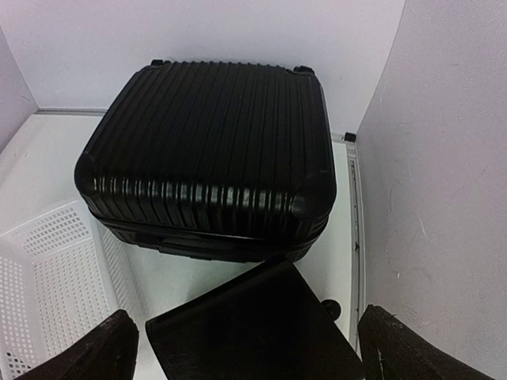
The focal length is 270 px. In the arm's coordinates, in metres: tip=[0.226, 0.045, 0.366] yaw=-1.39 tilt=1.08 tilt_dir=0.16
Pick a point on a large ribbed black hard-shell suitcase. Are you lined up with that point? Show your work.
Large ribbed black hard-shell suitcase: at (207, 161)
Where the gripper would land if it went straight down: (244, 348)
Gap right in the image ≈ -0.048 m
Gap up in the image ≈ 0.222 m
Image right, in the arm's axes = (cos(yaw), sin(yaw)) = (cos(-1.39), sin(-1.39)) = (0.180, -0.984)
Image up, in the arm's axes = (-sin(yaw), cos(yaw)) = (0.984, 0.180)
Move = gap right * image right + gap up * image up = -0.048 * (0.180, -0.984) + 0.222 * (0.984, 0.180) = (0.210, 0.087) m
New position = tip + move = (0.226, 0.045) + (0.210, 0.087) = (0.436, 0.132) m
Length of the move = sqrt(0.210^2 + 0.087^2) = 0.227 m
Lined up (within 0.02 m)? 0.227 >= 0.02, so no
